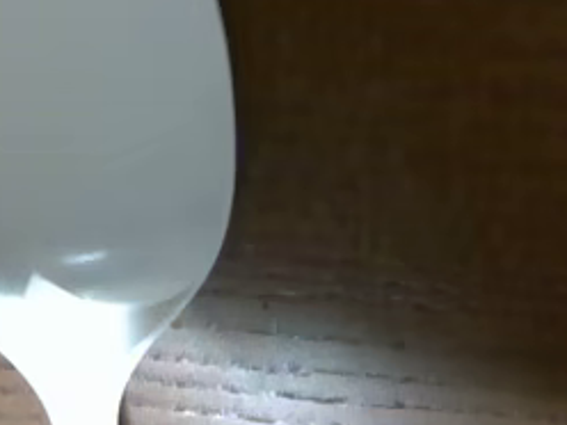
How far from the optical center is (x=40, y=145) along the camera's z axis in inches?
3.06

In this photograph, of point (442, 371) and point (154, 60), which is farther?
point (442, 371)

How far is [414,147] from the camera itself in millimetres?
79

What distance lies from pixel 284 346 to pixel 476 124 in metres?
0.035

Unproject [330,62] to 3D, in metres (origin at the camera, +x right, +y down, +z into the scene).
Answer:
(0.005, -0.015, 0.075)

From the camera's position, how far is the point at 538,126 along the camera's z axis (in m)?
0.079

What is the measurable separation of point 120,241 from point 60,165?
0.011 m

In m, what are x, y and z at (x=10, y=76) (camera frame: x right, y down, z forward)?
(-0.028, -0.014, 0.074)

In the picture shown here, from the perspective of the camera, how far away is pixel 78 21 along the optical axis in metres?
0.071

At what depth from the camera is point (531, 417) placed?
0.323 feet

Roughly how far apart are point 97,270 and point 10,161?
1.6 centimetres

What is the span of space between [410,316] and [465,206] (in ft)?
0.051

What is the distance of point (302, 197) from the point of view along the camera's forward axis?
8.2cm

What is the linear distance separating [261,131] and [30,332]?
0.038 metres

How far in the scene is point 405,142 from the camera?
0.260ft

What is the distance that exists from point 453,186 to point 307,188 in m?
0.016

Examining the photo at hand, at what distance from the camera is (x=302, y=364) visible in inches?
3.68

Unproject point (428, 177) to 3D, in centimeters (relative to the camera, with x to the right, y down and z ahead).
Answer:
(1.6, -0.4, 8.1)

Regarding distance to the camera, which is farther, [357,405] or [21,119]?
[357,405]

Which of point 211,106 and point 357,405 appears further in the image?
point 357,405

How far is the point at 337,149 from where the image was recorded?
79 mm
